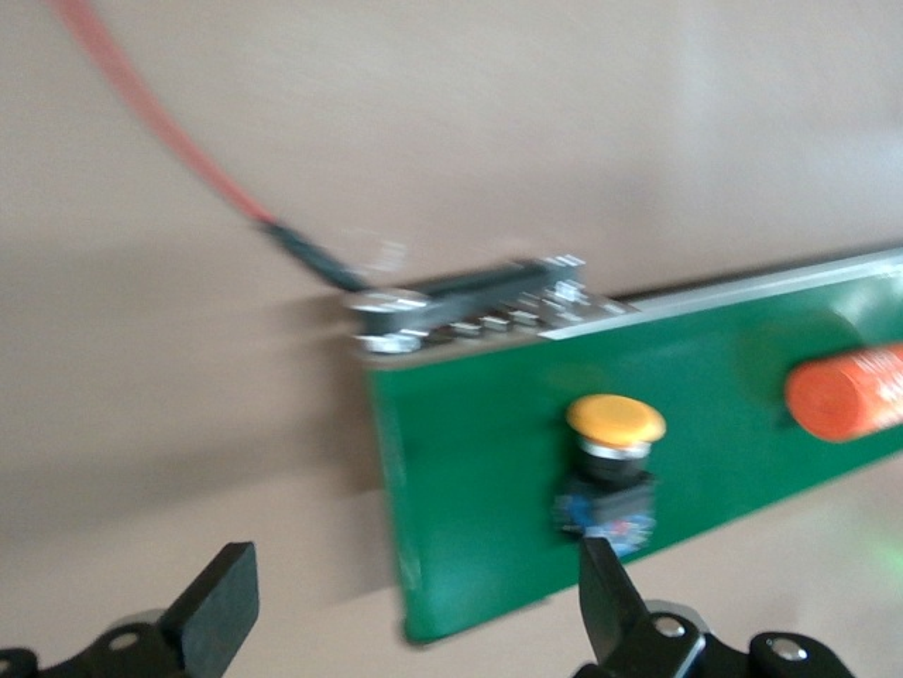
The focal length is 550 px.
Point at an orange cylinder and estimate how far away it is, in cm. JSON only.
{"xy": [847, 396], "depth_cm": 31.1}
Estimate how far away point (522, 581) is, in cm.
28.4
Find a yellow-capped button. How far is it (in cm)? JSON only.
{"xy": [614, 458], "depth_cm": 26.7}
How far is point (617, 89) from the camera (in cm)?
30.3
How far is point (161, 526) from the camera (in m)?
0.274
